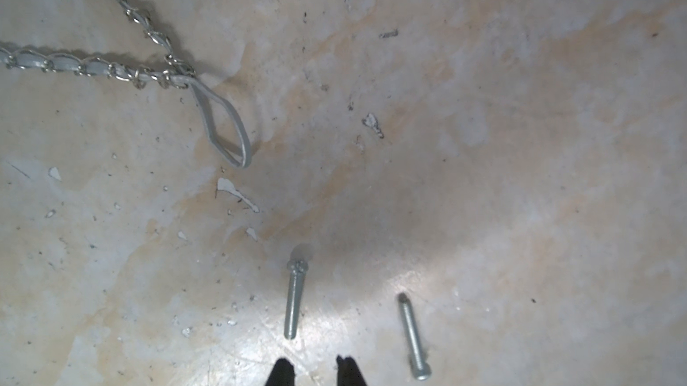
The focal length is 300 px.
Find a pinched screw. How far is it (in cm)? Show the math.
Pixel: (422, 371)
Edge pixels: (398, 295), (424, 379)
Size in the image = √((424 − 398)² + (379 − 295)²) = 88 px
Physical size ≈ 4.0 cm
Depth = focal length × physical size ÷ size in the image = 300 × 4.0 ÷ 88 = 13.6 cm
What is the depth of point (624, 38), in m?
0.125
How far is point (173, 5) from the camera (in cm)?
11.8
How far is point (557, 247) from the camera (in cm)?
13.4
